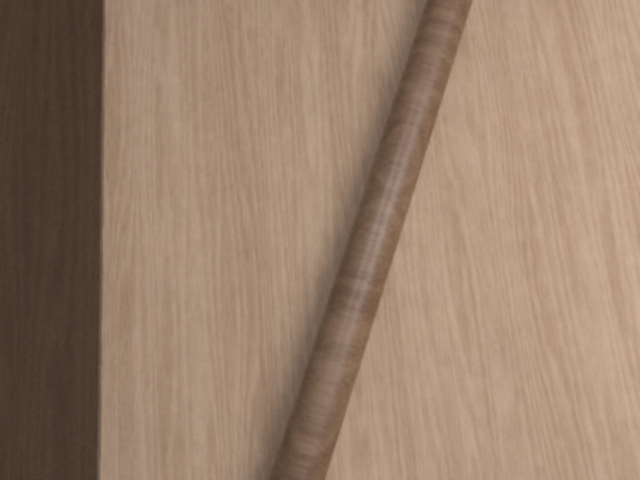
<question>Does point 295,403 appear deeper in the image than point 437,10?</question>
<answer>no</answer>
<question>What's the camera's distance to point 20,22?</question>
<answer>about 1289 millimetres</answer>
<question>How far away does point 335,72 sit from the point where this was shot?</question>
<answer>about 511 millimetres</answer>
